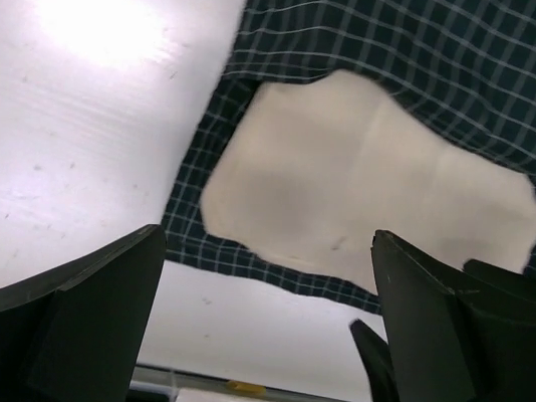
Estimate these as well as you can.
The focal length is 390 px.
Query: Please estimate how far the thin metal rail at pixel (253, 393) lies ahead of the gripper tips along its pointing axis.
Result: 0.7 inches
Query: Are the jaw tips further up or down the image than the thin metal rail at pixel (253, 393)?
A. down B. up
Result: B.
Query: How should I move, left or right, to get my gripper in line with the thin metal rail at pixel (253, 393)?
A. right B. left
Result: B.
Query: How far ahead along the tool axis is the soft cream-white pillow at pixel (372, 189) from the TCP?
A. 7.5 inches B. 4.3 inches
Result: B.
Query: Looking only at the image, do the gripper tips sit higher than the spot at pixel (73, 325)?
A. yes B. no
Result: A.
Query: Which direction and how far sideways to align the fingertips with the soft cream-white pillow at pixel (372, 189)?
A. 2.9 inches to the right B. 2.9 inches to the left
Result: A.
